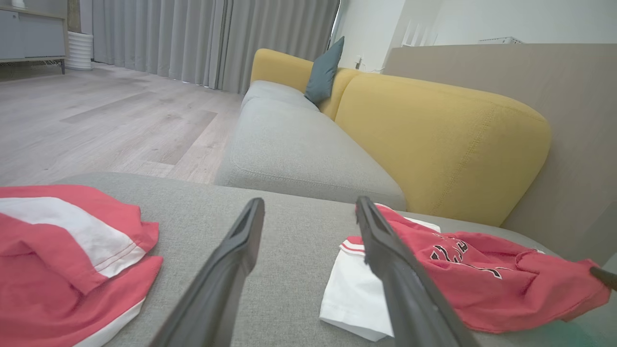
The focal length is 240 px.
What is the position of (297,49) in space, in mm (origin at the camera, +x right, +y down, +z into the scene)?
(-161, -1900, 3302)

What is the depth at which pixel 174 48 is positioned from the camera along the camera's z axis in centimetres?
301.8

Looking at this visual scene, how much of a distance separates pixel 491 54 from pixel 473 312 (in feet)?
3.547

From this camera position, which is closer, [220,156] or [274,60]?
[220,156]

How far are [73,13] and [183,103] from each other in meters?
1.515

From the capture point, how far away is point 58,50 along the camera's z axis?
1938 millimetres

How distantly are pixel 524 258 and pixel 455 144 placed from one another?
383 millimetres

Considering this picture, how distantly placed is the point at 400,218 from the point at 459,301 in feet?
0.548

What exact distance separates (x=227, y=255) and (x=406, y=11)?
2.063 meters

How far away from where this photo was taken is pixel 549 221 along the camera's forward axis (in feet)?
2.140

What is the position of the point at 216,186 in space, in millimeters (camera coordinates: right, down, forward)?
(-165, 5, 420)

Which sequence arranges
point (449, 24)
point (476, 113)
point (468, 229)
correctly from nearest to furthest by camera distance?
point (468, 229), point (476, 113), point (449, 24)

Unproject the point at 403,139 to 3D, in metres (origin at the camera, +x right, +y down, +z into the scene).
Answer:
(0.344, -0.162, 0.850)

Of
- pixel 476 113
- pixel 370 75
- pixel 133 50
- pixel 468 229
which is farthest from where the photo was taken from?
pixel 133 50

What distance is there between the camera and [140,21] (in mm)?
2829

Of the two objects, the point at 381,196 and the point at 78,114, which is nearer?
the point at 381,196

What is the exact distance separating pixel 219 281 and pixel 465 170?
0.725 meters

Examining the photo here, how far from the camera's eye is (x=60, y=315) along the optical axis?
0.167 m

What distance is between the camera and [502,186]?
65.6 centimetres

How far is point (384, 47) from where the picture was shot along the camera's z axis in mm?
1750

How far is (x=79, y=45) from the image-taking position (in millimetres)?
2250

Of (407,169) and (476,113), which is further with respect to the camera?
(407,169)

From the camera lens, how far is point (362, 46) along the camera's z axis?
7.085 feet
